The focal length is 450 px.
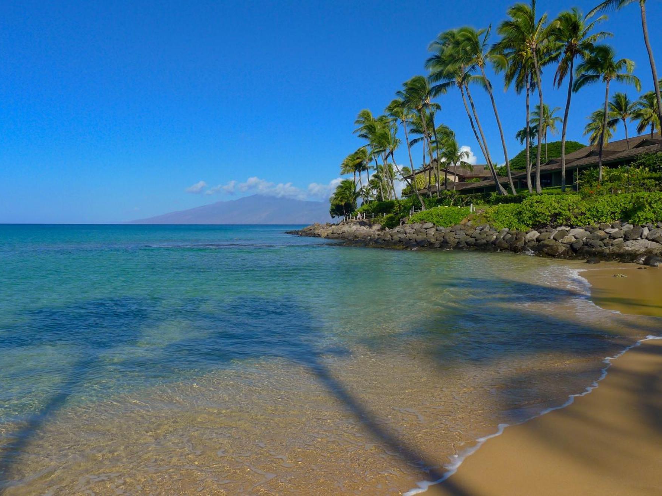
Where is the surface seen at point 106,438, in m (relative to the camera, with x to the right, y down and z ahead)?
(-2.12, 1.81, 4.29)

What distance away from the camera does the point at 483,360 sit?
6380 mm

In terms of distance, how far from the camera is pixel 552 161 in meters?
49.7

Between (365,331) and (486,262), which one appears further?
(486,262)

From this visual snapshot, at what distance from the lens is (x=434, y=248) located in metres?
32.5

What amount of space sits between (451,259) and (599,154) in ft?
56.3

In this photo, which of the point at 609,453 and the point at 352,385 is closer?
the point at 609,453

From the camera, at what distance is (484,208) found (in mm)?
35406

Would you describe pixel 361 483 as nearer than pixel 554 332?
Yes

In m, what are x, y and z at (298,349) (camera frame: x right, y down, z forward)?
(-0.53, 1.67, 7.43)

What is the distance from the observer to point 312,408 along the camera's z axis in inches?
190

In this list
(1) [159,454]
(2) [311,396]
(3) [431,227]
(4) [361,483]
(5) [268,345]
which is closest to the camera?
(4) [361,483]

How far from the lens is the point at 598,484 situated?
3.03 metres

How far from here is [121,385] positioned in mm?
5836

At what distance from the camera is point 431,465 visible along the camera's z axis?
351 cm

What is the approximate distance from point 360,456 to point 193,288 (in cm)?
1274

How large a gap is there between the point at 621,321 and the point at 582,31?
2753cm

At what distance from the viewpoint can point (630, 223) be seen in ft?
77.9

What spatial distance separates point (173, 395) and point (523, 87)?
35684 millimetres

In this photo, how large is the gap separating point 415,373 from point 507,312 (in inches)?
187

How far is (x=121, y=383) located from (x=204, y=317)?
4389mm

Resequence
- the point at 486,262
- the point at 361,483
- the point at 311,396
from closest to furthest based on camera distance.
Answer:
the point at 361,483 → the point at 311,396 → the point at 486,262

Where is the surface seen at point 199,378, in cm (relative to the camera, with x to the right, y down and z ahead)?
(-174, 173, 596)
